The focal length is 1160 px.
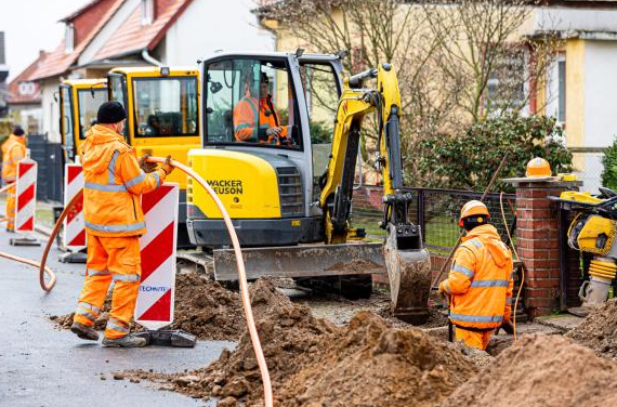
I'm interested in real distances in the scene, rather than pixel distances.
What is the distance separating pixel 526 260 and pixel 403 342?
4.84 metres

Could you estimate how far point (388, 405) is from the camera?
6809 mm

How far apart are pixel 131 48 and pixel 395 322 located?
1058 inches

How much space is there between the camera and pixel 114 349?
396 inches

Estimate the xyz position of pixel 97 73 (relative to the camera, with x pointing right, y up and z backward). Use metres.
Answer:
(-7.80, 4.83, -43.04)

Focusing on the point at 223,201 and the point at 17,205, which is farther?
the point at 17,205

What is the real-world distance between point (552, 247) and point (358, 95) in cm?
278

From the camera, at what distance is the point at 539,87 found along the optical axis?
73.3 feet

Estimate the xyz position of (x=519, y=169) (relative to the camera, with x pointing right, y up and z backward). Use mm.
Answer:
(2949, 478, -16306)

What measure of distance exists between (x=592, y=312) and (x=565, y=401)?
4188 millimetres

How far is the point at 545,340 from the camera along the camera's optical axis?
646 cm

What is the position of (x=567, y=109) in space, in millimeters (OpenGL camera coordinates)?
(5526, 1996, -24807)

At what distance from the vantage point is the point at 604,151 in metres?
18.9

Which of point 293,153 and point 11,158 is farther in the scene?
point 11,158

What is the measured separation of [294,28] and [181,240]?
5.72 m

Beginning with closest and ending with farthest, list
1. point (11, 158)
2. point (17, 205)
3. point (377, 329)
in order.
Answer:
point (377, 329), point (17, 205), point (11, 158)

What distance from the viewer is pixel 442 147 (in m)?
16.5

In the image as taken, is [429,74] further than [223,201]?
Yes

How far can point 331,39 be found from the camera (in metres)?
19.8

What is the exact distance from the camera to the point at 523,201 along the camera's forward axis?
38.7 ft

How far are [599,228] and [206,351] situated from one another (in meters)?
3.83

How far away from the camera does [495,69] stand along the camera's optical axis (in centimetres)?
2077

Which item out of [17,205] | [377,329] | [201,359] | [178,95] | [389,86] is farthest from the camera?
[17,205]
